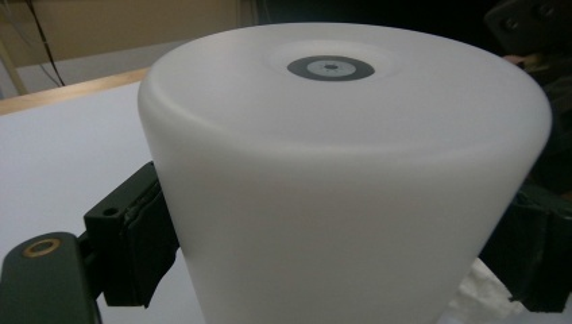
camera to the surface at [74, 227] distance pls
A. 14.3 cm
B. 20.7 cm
B. 20.7 cm
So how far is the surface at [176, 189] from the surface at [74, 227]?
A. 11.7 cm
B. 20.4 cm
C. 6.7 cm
B. 20.4 cm
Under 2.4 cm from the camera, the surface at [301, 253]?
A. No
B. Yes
A. No
